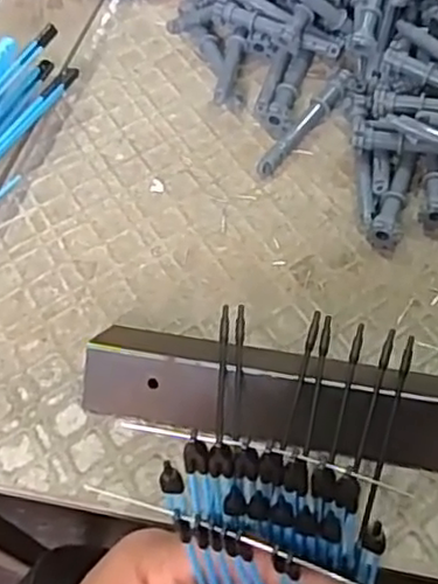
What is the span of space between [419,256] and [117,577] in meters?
0.24

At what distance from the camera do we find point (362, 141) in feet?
1.39

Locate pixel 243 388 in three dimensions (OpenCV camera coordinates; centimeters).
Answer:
(1.3, 4.6, 36.1)

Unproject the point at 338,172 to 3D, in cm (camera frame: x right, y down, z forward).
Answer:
(7.7, -7.8, 45.3)

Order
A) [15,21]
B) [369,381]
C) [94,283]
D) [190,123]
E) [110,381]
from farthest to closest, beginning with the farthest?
[15,21]
[190,123]
[94,283]
[110,381]
[369,381]

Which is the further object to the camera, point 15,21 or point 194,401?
point 15,21

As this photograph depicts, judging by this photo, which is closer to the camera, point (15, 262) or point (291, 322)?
point (291, 322)

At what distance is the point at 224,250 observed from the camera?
43.5 centimetres

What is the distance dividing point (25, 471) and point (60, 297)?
3.88 inches

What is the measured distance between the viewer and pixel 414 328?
0.39 m

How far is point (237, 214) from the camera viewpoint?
1.461ft

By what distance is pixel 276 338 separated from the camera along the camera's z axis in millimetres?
402

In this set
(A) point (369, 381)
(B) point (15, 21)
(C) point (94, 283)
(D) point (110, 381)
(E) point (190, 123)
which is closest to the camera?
(A) point (369, 381)

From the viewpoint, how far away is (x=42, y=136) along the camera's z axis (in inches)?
19.66

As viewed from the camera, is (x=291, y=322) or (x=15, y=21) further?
(x=15, y=21)

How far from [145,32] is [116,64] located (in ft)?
0.13

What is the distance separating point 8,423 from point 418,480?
0.21m

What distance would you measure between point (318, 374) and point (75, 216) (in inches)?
7.64

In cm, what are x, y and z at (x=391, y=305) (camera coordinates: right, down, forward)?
(9.8, 0.7, 40.0)

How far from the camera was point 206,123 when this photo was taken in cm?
48.8

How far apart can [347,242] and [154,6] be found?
0.894 feet

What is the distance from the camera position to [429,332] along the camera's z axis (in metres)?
0.39

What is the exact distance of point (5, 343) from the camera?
422 mm
